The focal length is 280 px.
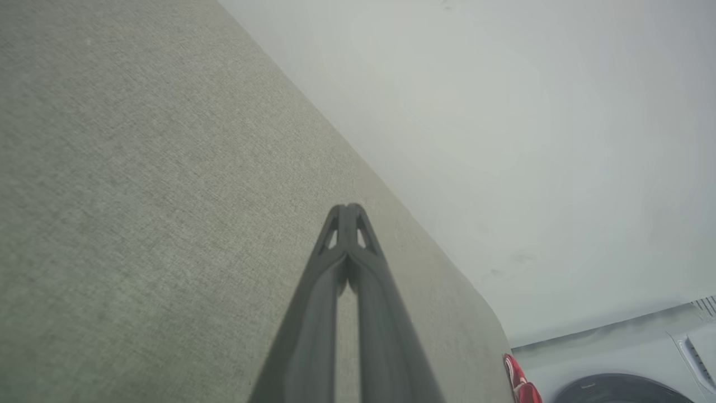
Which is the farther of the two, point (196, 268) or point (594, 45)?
point (594, 45)

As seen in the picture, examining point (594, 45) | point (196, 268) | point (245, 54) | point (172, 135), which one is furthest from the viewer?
point (594, 45)

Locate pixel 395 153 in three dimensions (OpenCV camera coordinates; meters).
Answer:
(0.095, -0.098, 0.697)

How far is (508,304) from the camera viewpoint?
3.292ft

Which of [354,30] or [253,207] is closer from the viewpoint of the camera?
[253,207]

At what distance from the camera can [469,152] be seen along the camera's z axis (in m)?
0.671

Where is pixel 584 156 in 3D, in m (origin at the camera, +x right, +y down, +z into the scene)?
(0.539, -0.085, 0.638)

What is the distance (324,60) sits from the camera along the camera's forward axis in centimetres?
59.3

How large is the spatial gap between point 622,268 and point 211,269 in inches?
45.23

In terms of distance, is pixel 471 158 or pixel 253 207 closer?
pixel 253 207

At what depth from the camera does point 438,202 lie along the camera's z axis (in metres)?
0.771

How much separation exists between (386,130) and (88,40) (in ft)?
1.816

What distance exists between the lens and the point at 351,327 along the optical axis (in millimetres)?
240

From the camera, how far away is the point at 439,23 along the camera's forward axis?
1.723 ft

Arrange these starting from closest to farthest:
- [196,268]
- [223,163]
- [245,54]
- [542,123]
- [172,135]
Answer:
[196,268] → [172,135] → [223,163] → [245,54] → [542,123]

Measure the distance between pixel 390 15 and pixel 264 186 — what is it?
0.469 meters

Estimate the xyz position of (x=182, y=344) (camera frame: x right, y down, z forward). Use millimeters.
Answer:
(-97, 84, 145)

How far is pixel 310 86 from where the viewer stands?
62.9 cm

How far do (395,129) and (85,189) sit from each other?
59.2 centimetres

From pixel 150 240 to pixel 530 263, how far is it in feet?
3.264

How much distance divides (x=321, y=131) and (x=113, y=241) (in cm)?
27.0

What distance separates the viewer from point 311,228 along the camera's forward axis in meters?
0.262

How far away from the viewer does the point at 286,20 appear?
1.832ft
